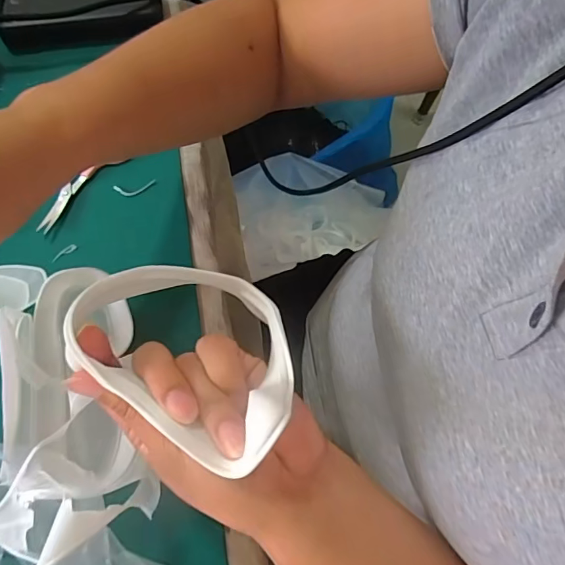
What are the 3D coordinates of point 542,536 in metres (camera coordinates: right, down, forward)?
(0.098, 0.095, 0.200)

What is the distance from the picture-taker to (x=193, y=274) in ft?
0.798

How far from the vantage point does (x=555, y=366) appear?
0.198 meters

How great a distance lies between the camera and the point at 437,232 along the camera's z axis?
256 millimetres

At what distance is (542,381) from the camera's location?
8.03 inches

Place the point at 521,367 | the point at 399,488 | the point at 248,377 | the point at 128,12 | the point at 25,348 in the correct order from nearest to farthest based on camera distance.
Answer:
the point at 521,367 → the point at 248,377 → the point at 25,348 → the point at 399,488 → the point at 128,12

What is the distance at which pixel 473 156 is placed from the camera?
250mm

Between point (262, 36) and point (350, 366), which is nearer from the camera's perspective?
point (262, 36)

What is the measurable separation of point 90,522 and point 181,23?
0.285 meters

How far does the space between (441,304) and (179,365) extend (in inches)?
5.25

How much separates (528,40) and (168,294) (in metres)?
0.282

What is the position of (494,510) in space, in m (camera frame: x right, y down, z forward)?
(0.088, 0.094, 0.218)

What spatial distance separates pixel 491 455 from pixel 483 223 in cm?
10.3

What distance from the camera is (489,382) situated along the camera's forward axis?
0.226m

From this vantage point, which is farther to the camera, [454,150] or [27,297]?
[27,297]

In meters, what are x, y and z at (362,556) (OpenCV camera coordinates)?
(0.034, 0.121, 0.229)

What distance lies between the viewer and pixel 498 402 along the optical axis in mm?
222

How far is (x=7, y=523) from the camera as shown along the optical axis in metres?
0.241

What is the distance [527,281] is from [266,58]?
0.212 meters

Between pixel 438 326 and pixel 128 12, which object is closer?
pixel 438 326

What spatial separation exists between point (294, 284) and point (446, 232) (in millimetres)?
304

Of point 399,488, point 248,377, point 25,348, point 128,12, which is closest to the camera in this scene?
point 248,377

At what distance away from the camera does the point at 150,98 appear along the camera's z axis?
230 mm
